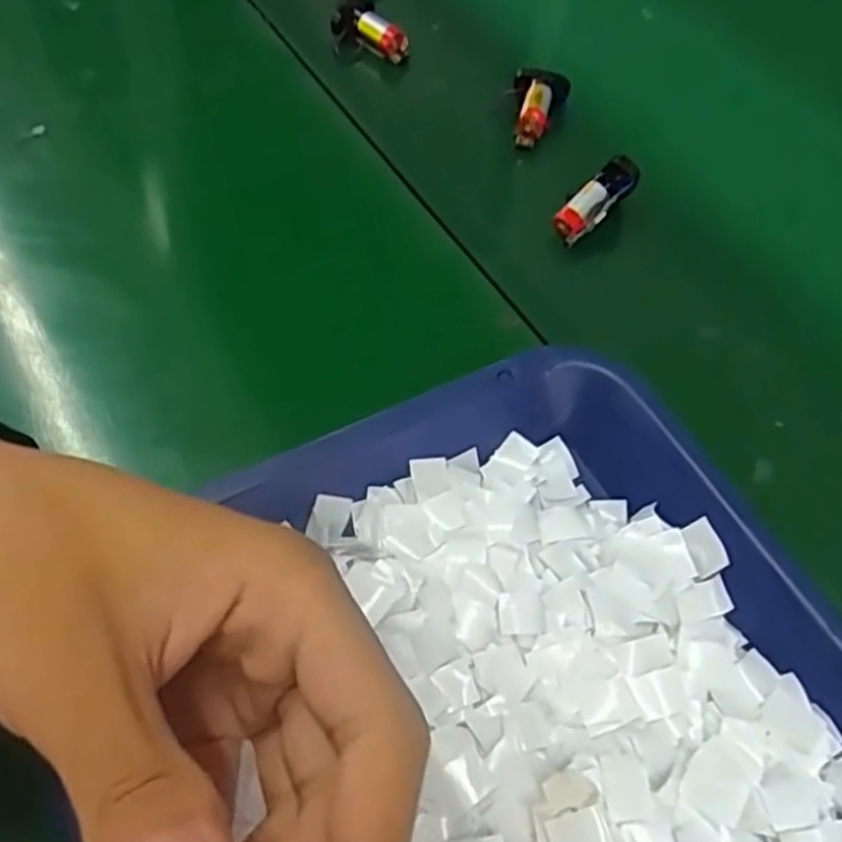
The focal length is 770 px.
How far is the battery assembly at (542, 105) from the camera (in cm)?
45.3
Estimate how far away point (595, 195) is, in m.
0.397
